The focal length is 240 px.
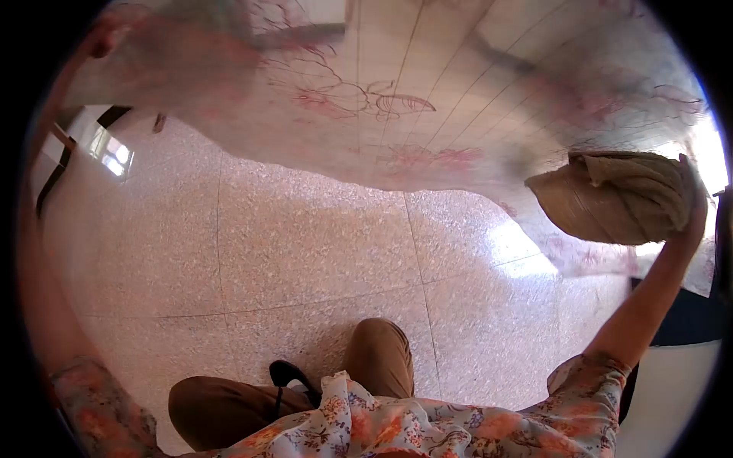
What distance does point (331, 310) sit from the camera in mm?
622

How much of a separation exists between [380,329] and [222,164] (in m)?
0.73

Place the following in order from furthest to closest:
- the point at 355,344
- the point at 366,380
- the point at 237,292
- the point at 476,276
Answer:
the point at 476,276
the point at 237,292
the point at 355,344
the point at 366,380

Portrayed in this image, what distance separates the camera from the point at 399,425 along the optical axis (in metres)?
0.15

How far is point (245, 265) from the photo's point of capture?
1.975ft

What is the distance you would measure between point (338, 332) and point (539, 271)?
2.551 ft

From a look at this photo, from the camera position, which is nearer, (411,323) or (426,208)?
(411,323)

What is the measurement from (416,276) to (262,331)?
0.48 metres

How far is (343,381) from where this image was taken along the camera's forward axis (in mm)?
214

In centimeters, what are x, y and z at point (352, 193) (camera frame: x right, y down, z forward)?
(-7.7, -15.4, 69.3)

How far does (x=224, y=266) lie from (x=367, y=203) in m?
0.47

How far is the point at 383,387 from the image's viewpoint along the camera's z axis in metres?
0.44

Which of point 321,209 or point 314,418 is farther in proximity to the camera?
point 321,209

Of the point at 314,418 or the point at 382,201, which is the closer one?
the point at 314,418

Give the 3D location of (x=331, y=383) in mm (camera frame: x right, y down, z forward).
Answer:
(-47, 141, 203)

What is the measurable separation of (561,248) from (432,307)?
432 millimetres

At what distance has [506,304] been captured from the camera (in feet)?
2.34

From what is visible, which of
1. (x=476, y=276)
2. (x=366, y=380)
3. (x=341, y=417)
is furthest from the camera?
(x=476, y=276)

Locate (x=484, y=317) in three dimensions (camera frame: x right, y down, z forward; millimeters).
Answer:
(350, 241, 686)

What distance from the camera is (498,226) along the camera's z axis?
2.516ft

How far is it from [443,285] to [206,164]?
2.947ft

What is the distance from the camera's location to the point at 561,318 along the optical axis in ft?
2.48

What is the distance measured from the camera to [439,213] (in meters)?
0.73
